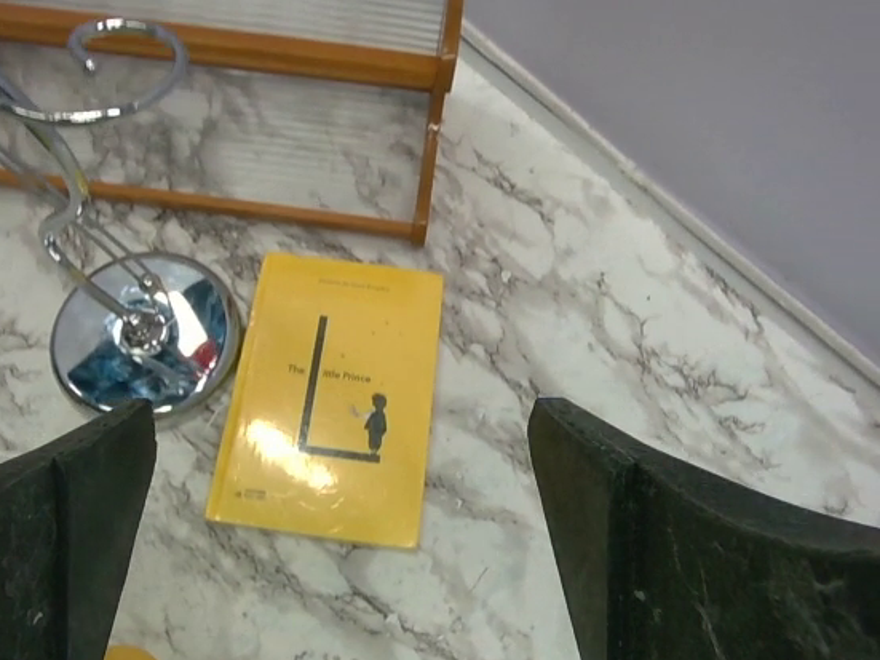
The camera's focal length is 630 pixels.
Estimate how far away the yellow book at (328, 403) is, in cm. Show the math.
True size ≈ 21.3 cm
Opposite edges: (311, 535), (347, 263)
Apparent size = √((347 - 311)² + (535 - 263)²) = 274 px
Depth = focal length · true size / apparent size = 630 · 21.3 / 274 = 49.0 cm
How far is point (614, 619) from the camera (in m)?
0.10
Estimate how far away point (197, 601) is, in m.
0.42
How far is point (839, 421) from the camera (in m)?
0.49
